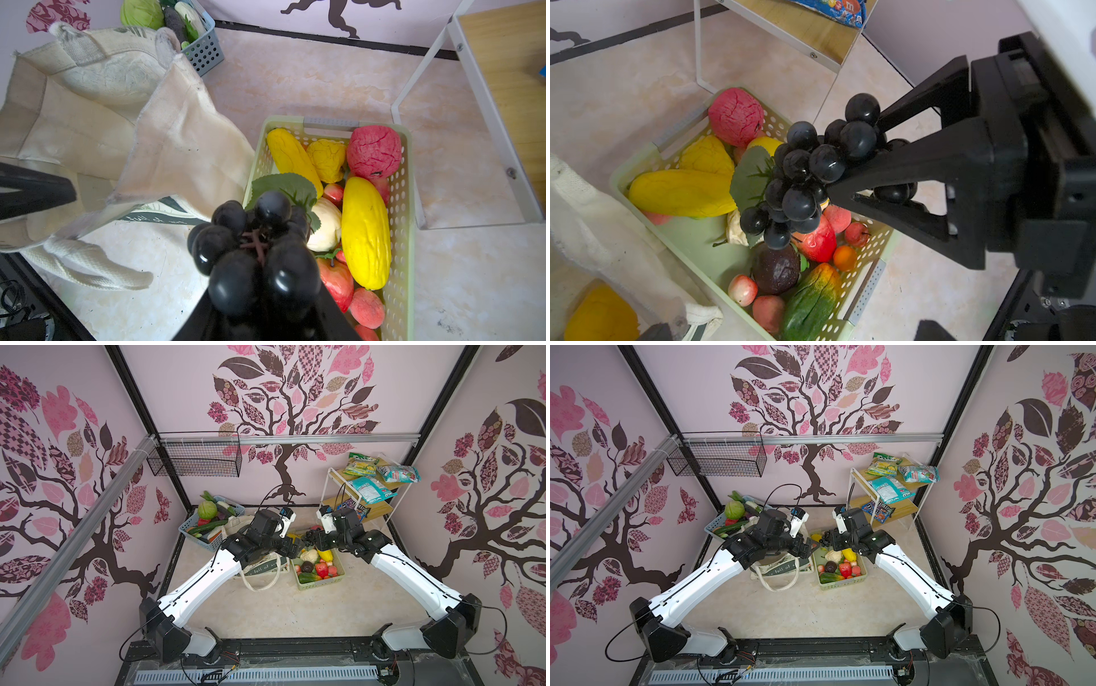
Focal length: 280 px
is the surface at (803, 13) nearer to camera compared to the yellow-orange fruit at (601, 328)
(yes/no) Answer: no
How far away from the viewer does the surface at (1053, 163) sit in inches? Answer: 3.7
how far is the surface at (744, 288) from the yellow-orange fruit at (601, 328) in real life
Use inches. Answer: 5.5
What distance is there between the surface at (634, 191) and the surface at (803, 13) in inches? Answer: 11.2
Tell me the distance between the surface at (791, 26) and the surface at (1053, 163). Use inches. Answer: 12.4
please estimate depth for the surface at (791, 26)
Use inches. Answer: 13.4
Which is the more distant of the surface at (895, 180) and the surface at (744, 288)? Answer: surface at (744, 288)
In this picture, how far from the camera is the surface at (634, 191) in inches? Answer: 10.8
